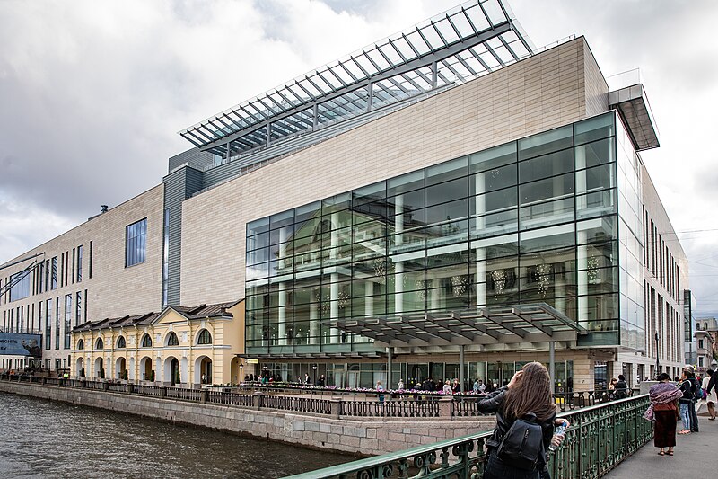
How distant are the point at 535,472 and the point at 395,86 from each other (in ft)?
139

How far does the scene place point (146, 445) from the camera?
26.6 metres

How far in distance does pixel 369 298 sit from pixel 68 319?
5388 centimetres

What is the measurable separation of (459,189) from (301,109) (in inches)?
858

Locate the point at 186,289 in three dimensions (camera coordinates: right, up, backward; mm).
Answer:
(-14759, -4294, -52531)

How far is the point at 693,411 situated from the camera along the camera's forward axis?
14.6 meters

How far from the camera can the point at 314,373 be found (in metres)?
39.9

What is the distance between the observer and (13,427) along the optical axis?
3262cm

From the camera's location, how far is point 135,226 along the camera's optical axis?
2495 inches

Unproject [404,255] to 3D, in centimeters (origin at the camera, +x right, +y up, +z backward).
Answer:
(244, -87, -3316)

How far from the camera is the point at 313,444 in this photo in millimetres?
24141

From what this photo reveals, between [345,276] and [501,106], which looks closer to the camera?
[501,106]

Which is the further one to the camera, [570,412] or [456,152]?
[456,152]

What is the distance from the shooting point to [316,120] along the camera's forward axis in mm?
48156

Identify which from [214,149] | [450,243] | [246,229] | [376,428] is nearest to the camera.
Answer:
[376,428]

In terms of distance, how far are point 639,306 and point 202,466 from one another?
69.9 feet

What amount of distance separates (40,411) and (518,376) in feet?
148

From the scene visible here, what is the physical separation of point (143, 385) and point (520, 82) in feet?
96.6

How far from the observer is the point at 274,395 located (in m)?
28.3

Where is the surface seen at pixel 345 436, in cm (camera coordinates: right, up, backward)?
(-51, -727, -2275)

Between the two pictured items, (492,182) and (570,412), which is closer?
(570,412)

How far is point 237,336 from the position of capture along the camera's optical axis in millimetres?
44625

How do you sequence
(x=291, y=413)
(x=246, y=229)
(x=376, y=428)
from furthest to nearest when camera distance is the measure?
1. (x=246, y=229)
2. (x=291, y=413)
3. (x=376, y=428)
